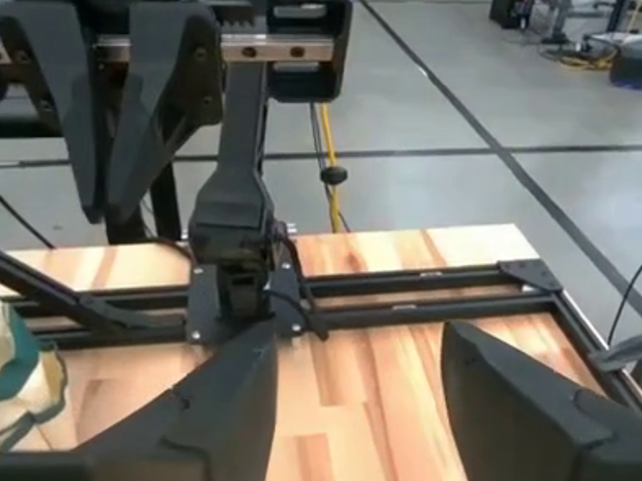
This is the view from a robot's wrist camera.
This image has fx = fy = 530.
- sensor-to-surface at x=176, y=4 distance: 19.5 centimeters
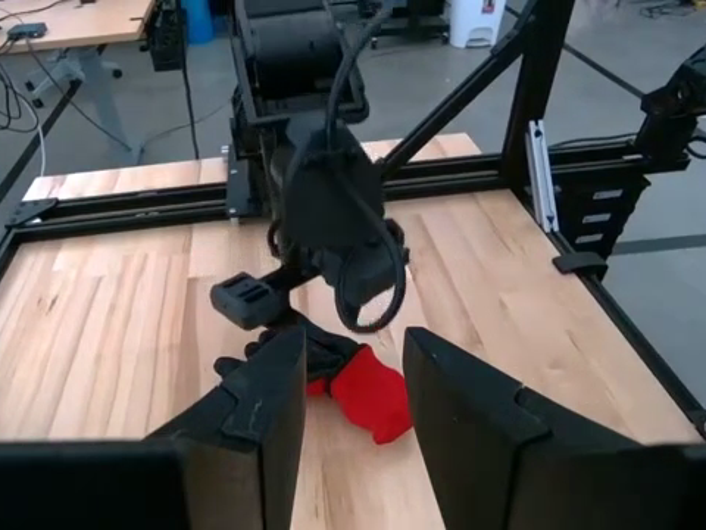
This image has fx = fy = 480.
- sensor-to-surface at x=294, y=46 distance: 31.8 centimeters
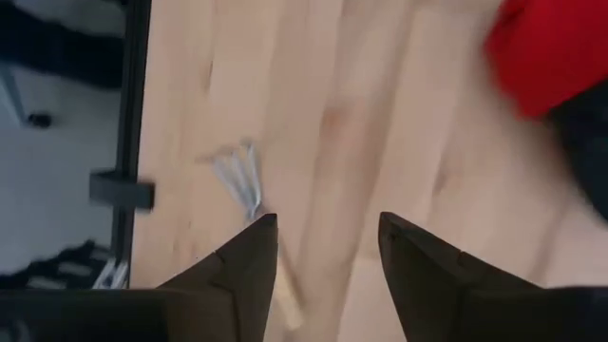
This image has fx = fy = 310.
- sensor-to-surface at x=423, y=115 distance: 22.6 centimeters
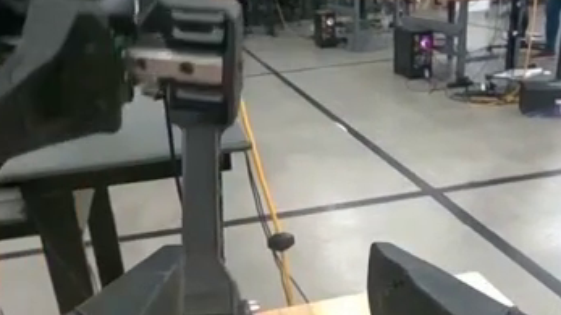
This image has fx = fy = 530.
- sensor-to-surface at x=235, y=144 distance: 97.2 centimeters
